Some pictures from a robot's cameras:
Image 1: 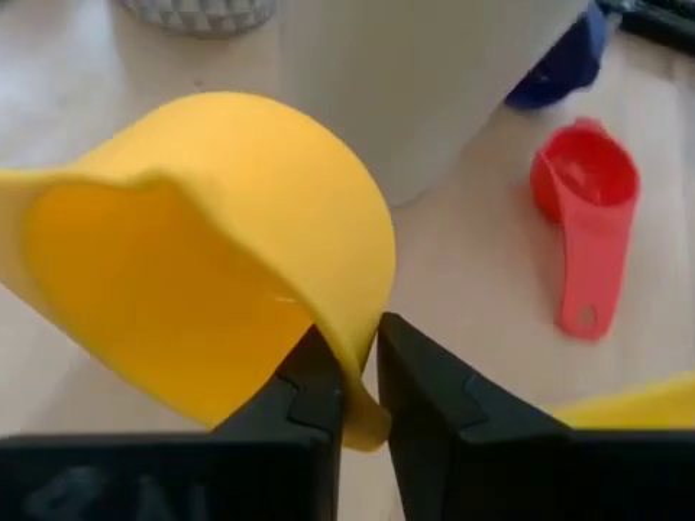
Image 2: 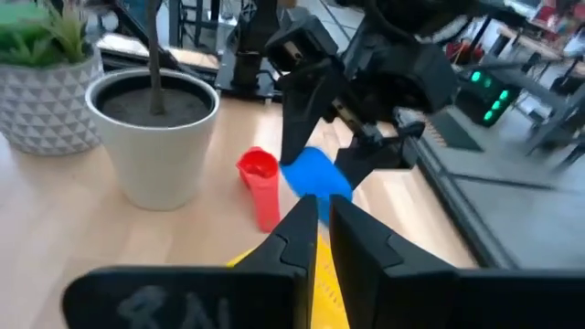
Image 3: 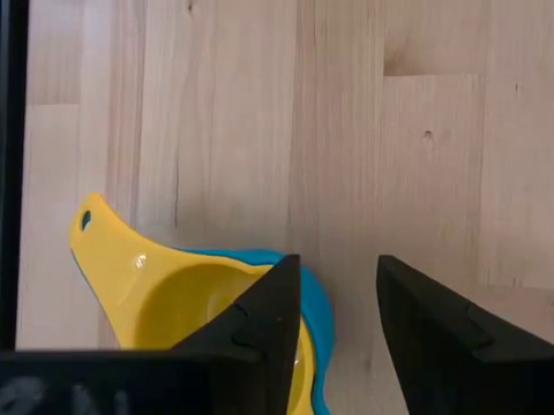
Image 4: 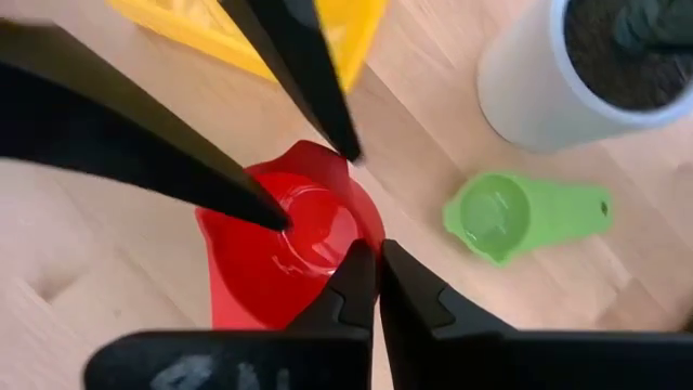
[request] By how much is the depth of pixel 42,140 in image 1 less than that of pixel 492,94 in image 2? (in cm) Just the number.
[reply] 296.1
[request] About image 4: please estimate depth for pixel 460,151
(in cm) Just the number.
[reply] 23.8
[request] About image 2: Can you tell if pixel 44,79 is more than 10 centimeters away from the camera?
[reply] yes
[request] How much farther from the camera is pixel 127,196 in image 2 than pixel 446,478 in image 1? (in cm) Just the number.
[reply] 30.4
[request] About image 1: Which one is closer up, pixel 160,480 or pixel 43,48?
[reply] pixel 160,480
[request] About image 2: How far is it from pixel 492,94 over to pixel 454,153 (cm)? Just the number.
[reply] 112.0
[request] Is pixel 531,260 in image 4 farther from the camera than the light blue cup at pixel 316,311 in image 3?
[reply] yes
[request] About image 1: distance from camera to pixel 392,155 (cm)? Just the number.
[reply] 22.8
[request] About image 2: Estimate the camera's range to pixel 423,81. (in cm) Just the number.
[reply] 22.9
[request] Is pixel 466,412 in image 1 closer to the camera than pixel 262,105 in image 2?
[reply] yes
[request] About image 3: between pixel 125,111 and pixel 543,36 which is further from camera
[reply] pixel 125,111
